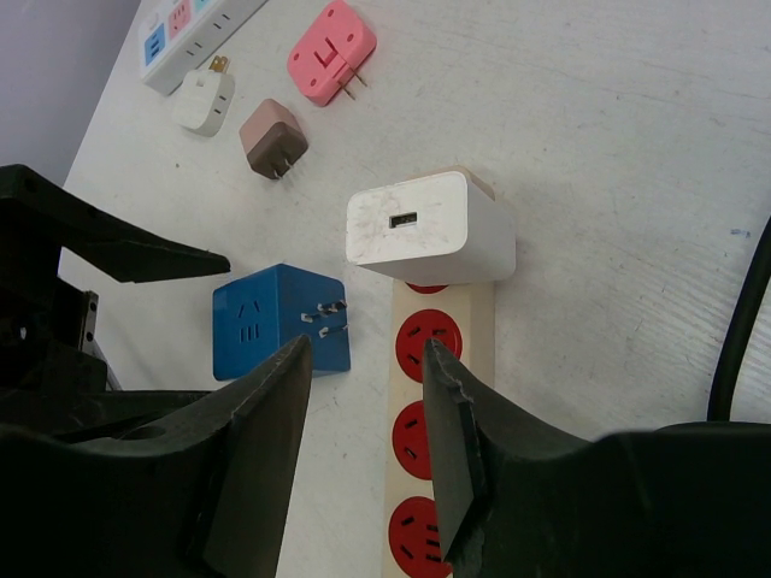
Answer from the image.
### Suppose both were swapped for identical balls at the same spots. Which ball would appear tinier, the power strip near (x=183, y=30) or the white charger near (x=431, y=229)?
The power strip.

### If the photo were a map with north at the top, would the power strip near (x=183, y=30) be south of the white charger near (x=431, y=229)?
No.

### Which side of the white charger near (x=431, y=229) is the power strip near (x=183, y=30) not on, right or left?
Right.

### Suppose a lens blur is added that grows stronger with distance from the camera. Which of the power strip near (x=183, y=30) or the white charger near (x=431, y=229) would be less blurred?
The white charger.

### Counting items across the picture from one side, which side, right or left, should you count from for the blue plug near (x=280, y=304) to be counted after the white charger near (x=431, y=229)?
Right.

